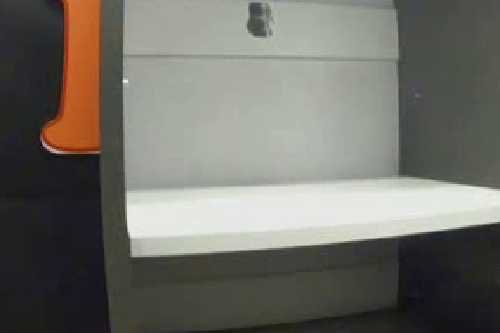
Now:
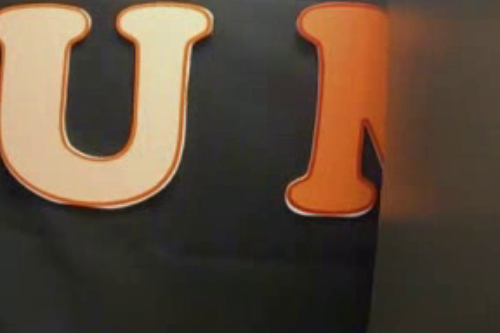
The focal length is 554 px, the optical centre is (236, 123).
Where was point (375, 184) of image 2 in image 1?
[107, 121]
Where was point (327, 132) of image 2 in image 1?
[73, 77]
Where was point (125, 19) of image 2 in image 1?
out of view
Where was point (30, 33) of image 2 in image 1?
out of view
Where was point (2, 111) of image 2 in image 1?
out of view
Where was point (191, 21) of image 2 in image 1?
out of view
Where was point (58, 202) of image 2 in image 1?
out of view
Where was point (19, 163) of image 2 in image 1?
out of view
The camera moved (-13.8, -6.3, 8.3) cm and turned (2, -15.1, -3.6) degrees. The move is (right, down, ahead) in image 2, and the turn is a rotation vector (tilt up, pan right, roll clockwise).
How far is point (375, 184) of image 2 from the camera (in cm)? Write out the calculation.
Match in image 1: (107, 121)
Lens distortion: too large to triangulate
Depth by eye ≈ 68.5 cm
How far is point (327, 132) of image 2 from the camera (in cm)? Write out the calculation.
Match in image 1: (73, 77)
Lens distortion: too large to triangulate
Depth by eye ≈ 68.8 cm
